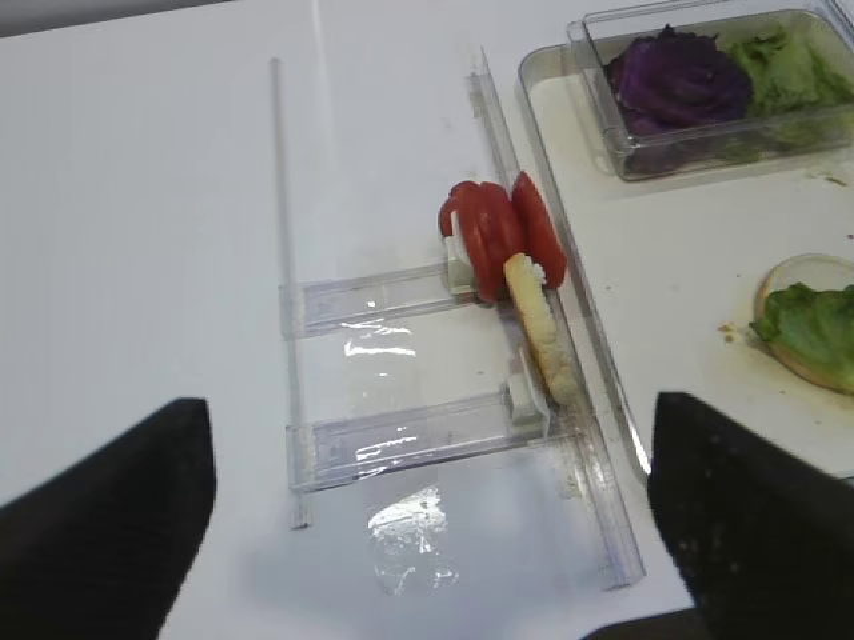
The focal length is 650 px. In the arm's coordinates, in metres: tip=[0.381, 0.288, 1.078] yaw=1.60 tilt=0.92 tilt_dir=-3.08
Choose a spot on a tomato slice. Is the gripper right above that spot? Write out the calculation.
Tomato slice: pixel (543, 247)
Where the gripper would land: (450, 600)
Gap right in the picture ≈ 0.060 m
Gap up in the picture ≈ 0.183 m
Picture right, in the arm's axes = (cos(yaw), sin(yaw)) = (cos(1.60), sin(1.60)) = (-0.029, 1.000)
Picture up, in the arm's axes = (-sin(yaw), cos(yaw)) = (-1.000, -0.029)
Move = gap right × picture right + gap up × picture up = 0.060 × (-0.029, 1.000) + 0.183 × (-1.000, -0.029) = (-0.185, 0.055) m
Target = tip + move = (0.381, 0.288) + (-0.185, 0.055) = (0.196, 0.343) m
Distance to move = √((-0.185)² + 0.055²) = 0.193 m
Lined up (within 0.02 m)? 0.193 ≥ 0.02, so no
